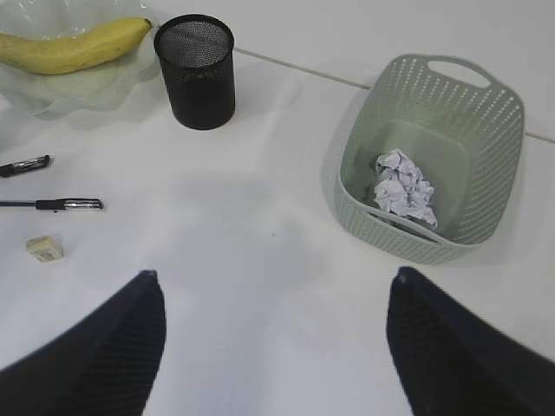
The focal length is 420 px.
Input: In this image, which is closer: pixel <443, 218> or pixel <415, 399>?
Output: pixel <415, 399>
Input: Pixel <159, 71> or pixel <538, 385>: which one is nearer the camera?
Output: pixel <538, 385>
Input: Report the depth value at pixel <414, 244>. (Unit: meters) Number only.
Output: 0.389
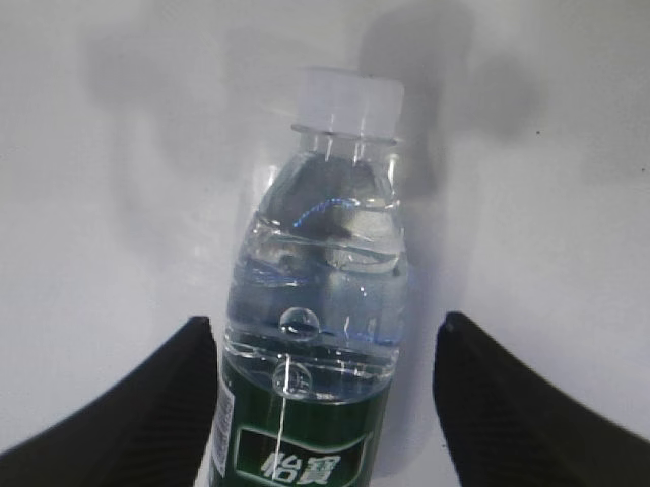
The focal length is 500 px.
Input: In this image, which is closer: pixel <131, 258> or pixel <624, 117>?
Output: pixel <624, 117>
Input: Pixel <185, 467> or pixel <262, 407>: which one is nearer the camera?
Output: pixel <185, 467>
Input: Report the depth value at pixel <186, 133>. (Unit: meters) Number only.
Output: 0.194
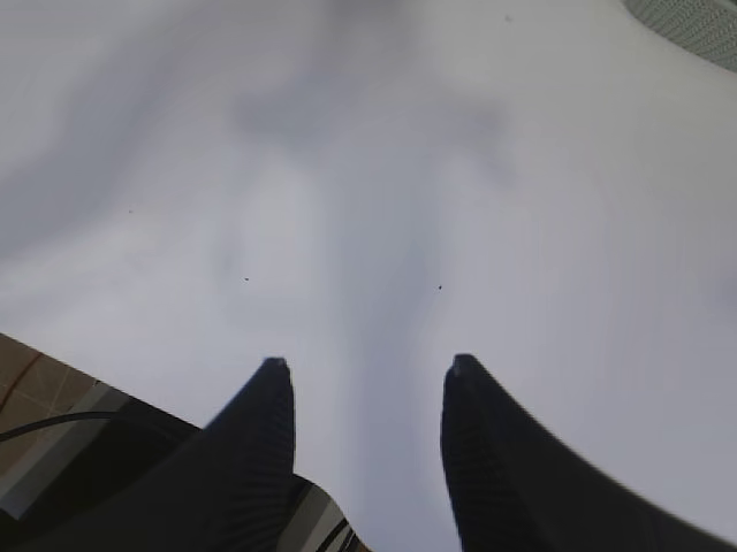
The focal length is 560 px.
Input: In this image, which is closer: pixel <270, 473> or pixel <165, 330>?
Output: pixel <270, 473>
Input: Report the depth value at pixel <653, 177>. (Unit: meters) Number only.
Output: 0.365
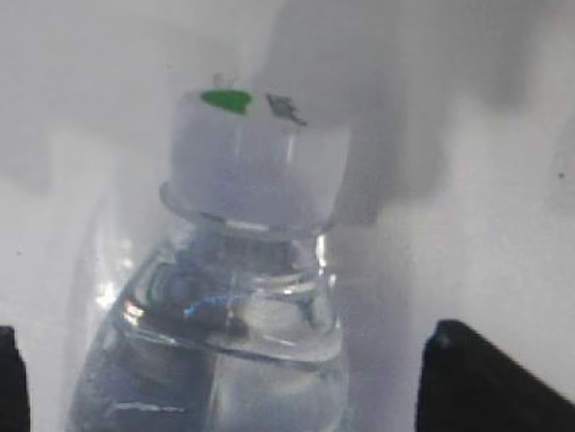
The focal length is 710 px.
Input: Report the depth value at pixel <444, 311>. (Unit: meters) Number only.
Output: 0.167
